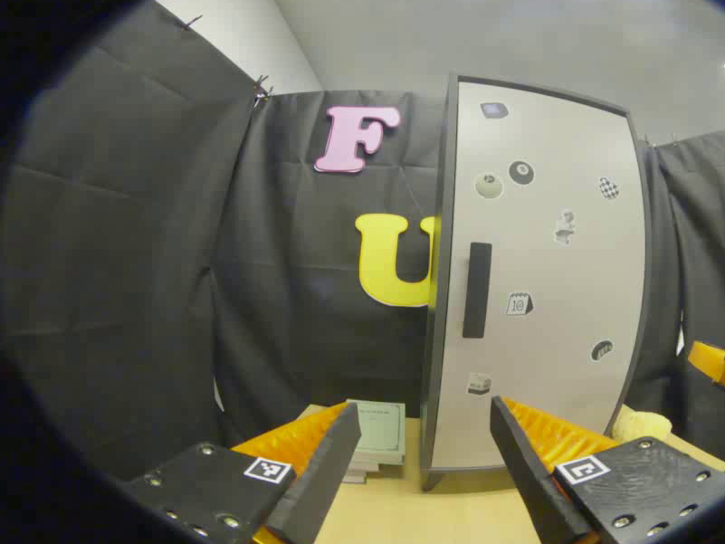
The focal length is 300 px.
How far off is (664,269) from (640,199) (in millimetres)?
657

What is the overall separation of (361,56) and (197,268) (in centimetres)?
271.0

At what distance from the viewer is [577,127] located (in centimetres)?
39.6

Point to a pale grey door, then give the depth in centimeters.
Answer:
[546, 282], 41.3 centimeters

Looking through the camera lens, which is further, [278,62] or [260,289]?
[278,62]

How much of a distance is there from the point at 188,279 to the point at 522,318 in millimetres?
1059

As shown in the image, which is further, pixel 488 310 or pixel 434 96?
pixel 434 96

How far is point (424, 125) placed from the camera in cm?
106.8

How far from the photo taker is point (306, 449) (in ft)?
0.340

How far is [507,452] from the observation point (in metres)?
0.100

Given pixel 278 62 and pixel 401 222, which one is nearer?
pixel 401 222

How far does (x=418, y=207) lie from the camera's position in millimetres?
1013

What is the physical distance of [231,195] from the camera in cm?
110.4

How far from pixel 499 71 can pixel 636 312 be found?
8.960 ft

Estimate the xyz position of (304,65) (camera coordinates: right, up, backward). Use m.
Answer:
(-0.711, 2.217, -2.092)

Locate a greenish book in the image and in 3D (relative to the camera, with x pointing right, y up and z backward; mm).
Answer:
(380, 428), at (25, -478, -676)

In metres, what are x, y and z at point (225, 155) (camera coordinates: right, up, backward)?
(-0.635, 0.560, -1.085)

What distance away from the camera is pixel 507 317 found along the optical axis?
0.427m

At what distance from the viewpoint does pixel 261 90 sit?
1.201 m
